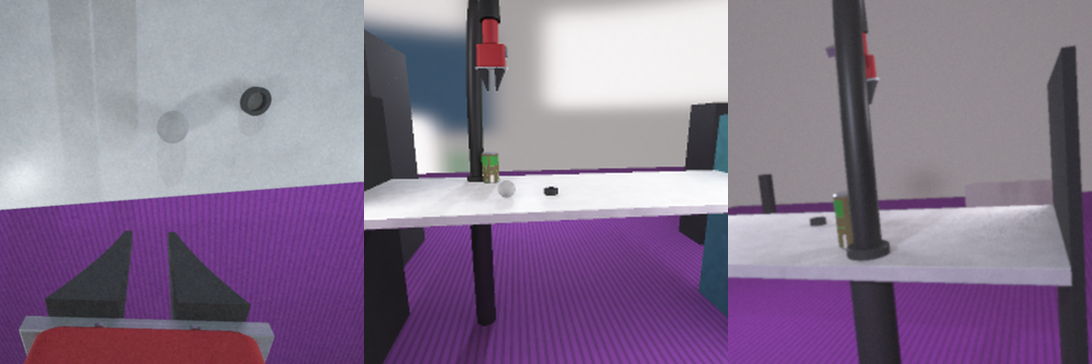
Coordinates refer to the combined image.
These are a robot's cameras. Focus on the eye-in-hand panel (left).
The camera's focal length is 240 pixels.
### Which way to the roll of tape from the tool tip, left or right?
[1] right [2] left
1

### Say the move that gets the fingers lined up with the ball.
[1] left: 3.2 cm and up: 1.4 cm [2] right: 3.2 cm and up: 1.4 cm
2

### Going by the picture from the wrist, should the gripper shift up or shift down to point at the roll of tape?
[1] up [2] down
1

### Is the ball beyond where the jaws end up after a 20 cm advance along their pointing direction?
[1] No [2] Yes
2

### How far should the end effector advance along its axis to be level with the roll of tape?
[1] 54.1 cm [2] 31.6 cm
2

